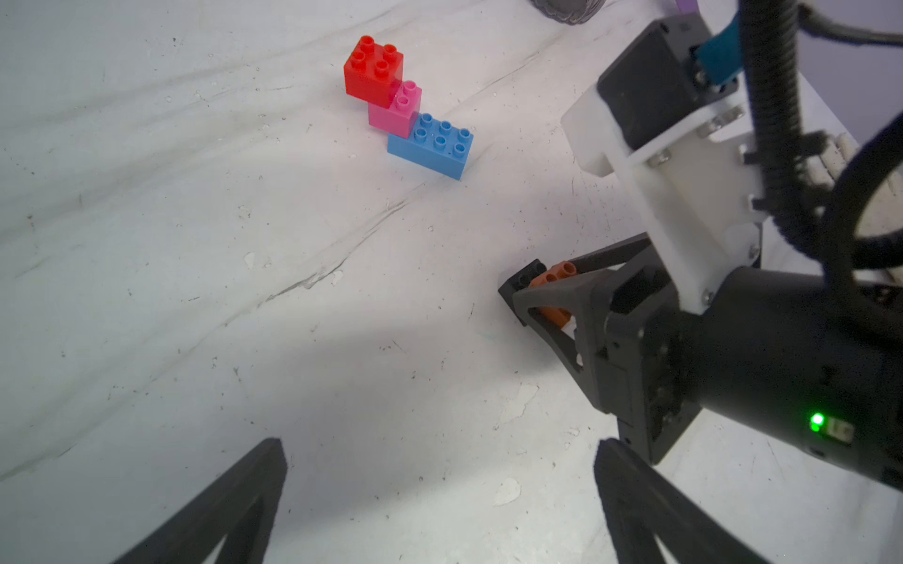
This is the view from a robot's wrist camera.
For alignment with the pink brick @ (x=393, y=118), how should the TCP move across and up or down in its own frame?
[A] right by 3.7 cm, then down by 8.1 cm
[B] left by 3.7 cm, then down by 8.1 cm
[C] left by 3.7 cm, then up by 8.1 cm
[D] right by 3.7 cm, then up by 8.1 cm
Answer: C
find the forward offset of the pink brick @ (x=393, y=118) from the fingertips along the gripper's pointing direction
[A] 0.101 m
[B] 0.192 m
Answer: B
